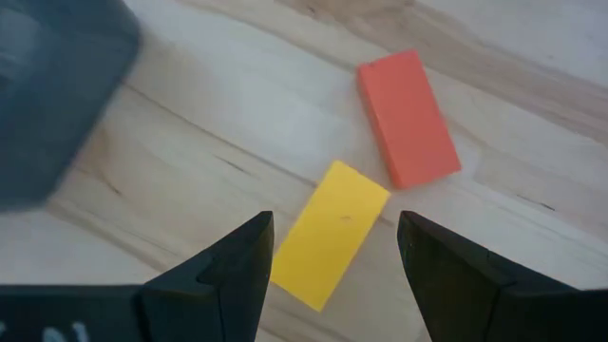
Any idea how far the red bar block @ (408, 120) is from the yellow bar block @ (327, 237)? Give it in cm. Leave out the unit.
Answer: 6.4
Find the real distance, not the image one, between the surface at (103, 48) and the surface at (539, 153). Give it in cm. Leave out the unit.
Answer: 20.9
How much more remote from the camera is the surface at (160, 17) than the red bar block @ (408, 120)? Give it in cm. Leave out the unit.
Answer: 2.5
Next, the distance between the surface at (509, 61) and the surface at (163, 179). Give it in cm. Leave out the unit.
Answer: 18.1
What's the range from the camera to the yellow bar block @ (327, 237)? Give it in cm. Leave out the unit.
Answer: 13.3
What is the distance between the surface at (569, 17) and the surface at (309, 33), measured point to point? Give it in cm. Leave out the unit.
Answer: 12.9
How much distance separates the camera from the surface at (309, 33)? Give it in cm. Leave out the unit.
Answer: 15.9
